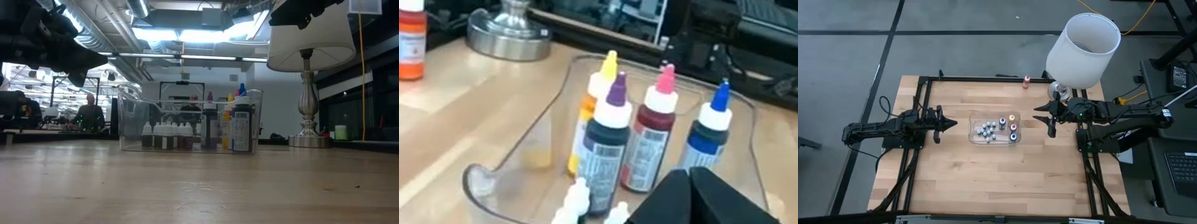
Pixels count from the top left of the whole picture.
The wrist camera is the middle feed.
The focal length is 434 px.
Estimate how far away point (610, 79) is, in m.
0.370
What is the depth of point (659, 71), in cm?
74.4
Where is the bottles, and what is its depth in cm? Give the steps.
Location: (654, 128)
Endpoints: (633, 190), (671, 64)
Apparent size = √((671 - 633)² + (190 - 64)²) = 132 px
Real size ≈ 12.3 cm
Depth = focal length × real size / apparent size = 434 × 12.3 / 132 = 40.4 cm
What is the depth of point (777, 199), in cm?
46.6
